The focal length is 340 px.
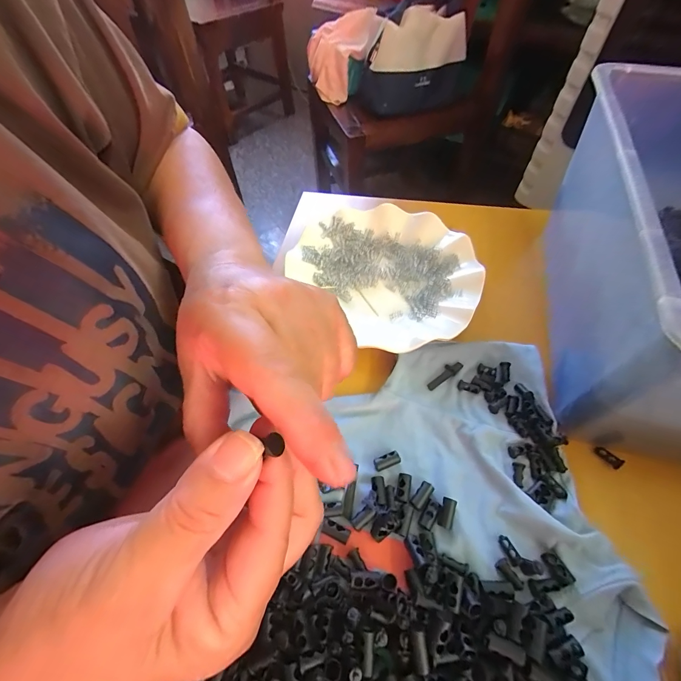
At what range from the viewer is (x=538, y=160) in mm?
690

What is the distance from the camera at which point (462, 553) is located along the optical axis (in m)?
0.208

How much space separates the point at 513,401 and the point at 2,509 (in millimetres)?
306

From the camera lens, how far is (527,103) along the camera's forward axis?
112.8 cm

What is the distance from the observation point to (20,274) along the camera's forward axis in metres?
0.140

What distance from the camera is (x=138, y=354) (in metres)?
0.179

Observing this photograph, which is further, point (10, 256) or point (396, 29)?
point (396, 29)

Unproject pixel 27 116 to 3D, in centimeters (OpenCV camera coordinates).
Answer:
(-14.1, -10.1, 15.2)

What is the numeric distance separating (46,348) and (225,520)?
0.387 ft

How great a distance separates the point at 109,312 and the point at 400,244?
277 mm

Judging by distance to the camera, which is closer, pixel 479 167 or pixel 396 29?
pixel 396 29

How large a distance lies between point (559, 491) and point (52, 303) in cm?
30.9

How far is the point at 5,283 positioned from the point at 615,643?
0.350 m

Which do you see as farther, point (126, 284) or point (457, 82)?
point (457, 82)

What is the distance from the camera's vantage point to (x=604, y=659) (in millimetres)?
183

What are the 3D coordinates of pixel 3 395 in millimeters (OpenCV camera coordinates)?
(-149, 24, 148)

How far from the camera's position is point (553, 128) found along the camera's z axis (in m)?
0.632

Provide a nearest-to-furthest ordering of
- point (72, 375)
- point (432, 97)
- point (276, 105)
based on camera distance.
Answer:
point (72, 375)
point (432, 97)
point (276, 105)

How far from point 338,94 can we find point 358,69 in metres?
0.078

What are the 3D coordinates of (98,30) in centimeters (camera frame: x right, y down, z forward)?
(-14.2, -18.2, 19.7)

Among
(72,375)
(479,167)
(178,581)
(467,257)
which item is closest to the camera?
(178,581)

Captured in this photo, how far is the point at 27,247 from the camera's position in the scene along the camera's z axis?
13.8 cm

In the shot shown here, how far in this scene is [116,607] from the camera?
0.327 feet
